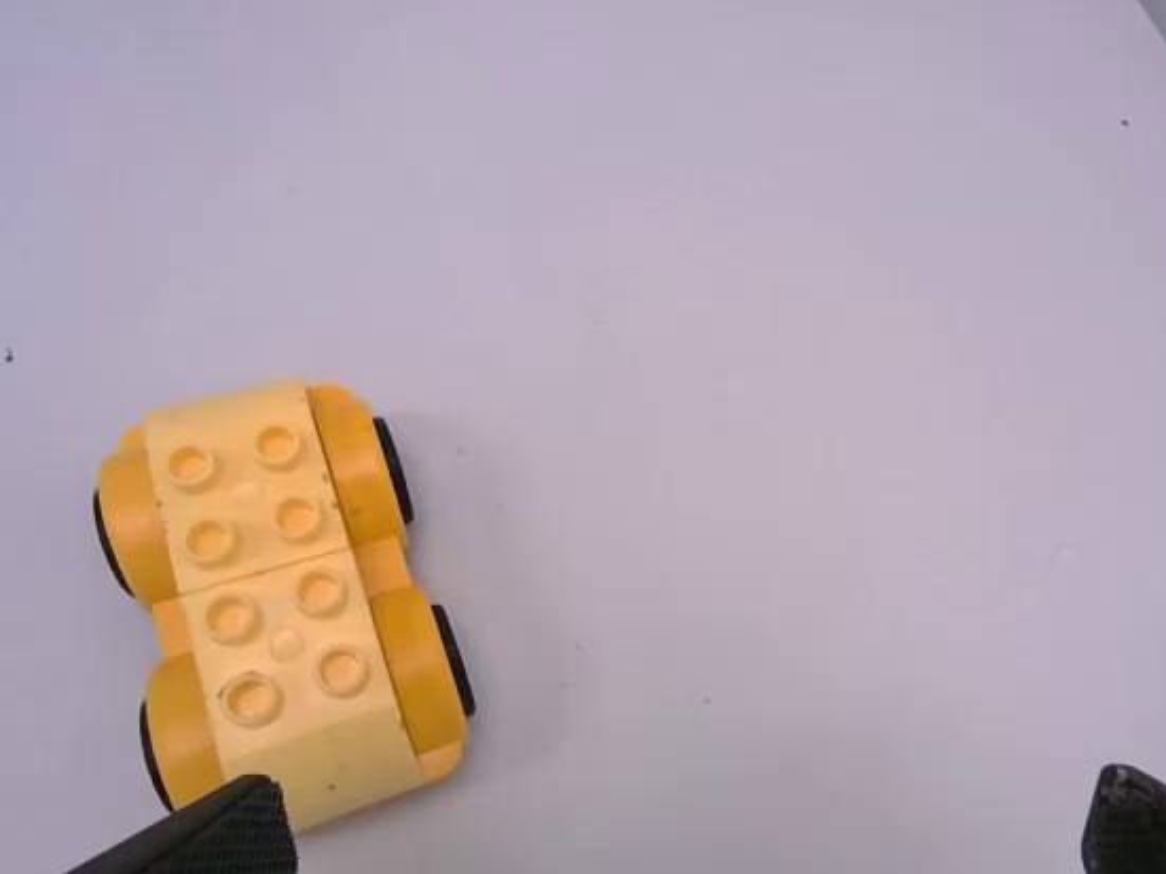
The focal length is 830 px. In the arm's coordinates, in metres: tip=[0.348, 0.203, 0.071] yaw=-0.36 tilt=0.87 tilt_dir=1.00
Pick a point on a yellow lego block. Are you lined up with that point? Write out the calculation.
Yellow lego block: at (246, 498)
Where the gripper would land, going straight down: (574, 836)
Error right in the image: about -0.072 m
Error up in the image: about 0.061 m
Image right, in the arm's axes = (cos(yaw), sin(yaw)) = (cos(-0.36), sin(-0.36)) = (0.936, -0.352)
Image up, in the arm's axes = (-sin(yaw), cos(yaw)) = (0.352, 0.936)
Move = error right * image right + error up * image up = -0.072 * (0.936, -0.352) + 0.061 * (0.352, 0.936) = (-0.046, 0.082) m
Target = tip + move = (0.348, 0.203) + (-0.046, 0.082) = (0.302, 0.285) m
Distance to move = sqrt((-0.046)^2 + 0.082^2) = 0.094 m
Lined up (within 0.02 m)? 0.094 >= 0.02, so no
